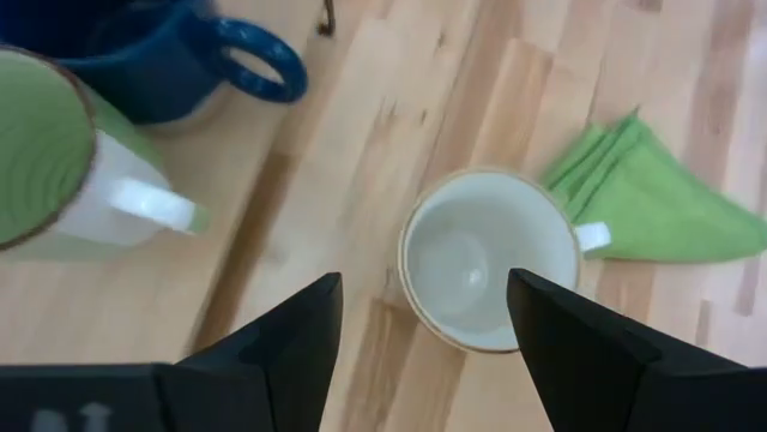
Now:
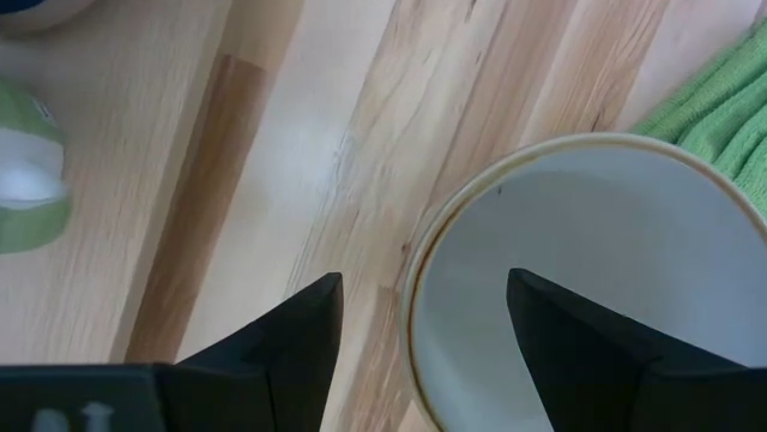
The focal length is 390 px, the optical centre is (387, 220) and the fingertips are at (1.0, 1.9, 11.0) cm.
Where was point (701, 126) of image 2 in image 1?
[563, 182]
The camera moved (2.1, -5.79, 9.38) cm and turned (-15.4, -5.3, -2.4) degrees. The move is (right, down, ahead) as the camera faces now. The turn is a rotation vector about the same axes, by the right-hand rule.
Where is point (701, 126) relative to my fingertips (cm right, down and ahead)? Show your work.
Match in image 1: (563, 182)
Lens distortion: small
With the camera's turn undone = (563, 182) rotated by (15.4, 5.3, 2.4) degrees = (626, 75)
Disparity in x = 626 - 701 = -75 px
Pixels from centre = 626 - 387 = 239 px
Depth = (focal length * move right - pixels from centre * move ahead) / disparity = (390 * 2.1 - 239 * 9.38) / (-75) = (819 - 2241.82) / (-75) = -1422.82 / (-75) = 19.0 cm
Right of the camera ≈ 15.6 cm
Down from the camera ≈ -4.6 cm
Offset = (right, down, depth) - fingertips = (15.6, -4.6, 19.0) - (1.0, 1.9, 11.0) = (14.6, -6.5, 8.0) cm
If I closed now, would that point be between the fingertips? no
